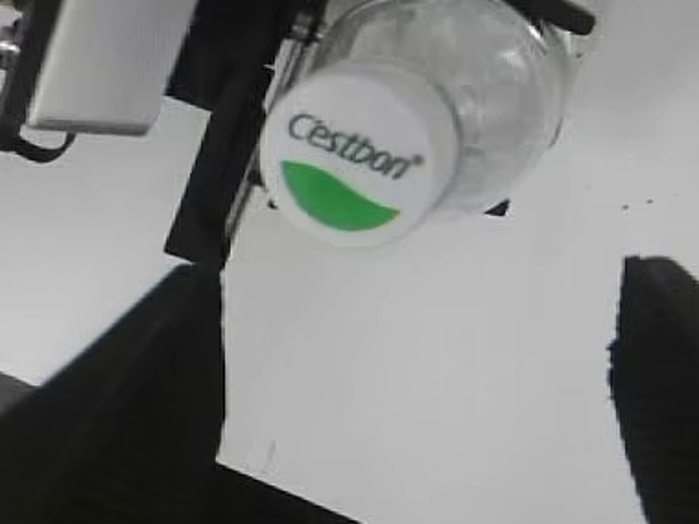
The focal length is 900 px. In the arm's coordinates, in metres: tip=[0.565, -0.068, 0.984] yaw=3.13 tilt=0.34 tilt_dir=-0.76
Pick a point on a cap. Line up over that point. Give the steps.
Cap: at (356, 154)
Where the gripper would land: (518, 165)
Offset right in the image ≈ -0.018 m
Offset up in the image ≈ 0.016 m
Image right, in the arm's axes = (cos(yaw), sin(yaw)) = (cos(3.13), sin(3.13)) = (-1.000, 0.012)
Image up, in the arm's axes = (-sin(yaw), cos(yaw)) = (-0.012, -1.000)
Move = offset right * image right + offset up * image up = -0.018 * (-1.000, 0.012) + 0.016 * (-0.012, -1.000) = (0.018, -0.016) m
Target = tip + move = (0.565, -0.068) + (0.018, -0.016) = (0.583, -0.084) m
Length of the move = sqrt(0.018^2 + (-0.016)^2) = 0.024 m
Lined up before the move (within 0.02 m)? 0.024 >= 0.02, so no
